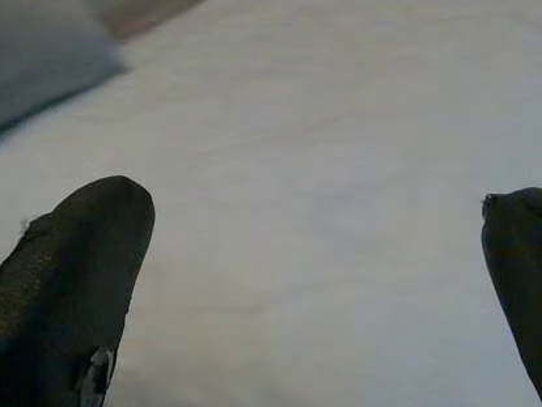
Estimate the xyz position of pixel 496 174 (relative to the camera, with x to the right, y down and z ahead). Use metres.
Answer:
(0.186, -0.024, 0.438)

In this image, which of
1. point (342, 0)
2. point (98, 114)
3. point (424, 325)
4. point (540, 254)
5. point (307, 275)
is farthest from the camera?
point (342, 0)

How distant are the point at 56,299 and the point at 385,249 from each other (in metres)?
0.356

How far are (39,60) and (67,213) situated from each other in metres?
0.807

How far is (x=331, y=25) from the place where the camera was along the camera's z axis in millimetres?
839

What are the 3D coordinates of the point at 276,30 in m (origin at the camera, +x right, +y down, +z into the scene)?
(0.010, -0.287, 0.872)

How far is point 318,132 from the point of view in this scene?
0.562 metres

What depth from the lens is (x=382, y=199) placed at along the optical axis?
1.475 ft

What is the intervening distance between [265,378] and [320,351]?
42 mm

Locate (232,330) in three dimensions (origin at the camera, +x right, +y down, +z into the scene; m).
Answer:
(-0.028, 0.092, 0.396)

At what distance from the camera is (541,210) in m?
0.084

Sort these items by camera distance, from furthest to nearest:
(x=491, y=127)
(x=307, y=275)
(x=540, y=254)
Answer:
1. (x=491, y=127)
2. (x=307, y=275)
3. (x=540, y=254)

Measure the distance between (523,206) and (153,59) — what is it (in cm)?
88.0

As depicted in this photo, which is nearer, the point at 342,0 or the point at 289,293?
the point at 289,293

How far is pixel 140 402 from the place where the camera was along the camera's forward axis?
16.23 inches

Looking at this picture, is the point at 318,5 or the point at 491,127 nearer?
the point at 491,127

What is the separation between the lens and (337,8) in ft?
2.947

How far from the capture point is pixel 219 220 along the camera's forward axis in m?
0.482

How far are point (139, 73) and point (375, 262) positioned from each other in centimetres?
59.9

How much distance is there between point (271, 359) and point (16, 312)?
32.5cm

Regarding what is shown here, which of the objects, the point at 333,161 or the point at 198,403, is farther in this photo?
the point at 333,161

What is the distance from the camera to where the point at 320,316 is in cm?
37.8

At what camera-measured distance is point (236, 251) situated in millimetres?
445
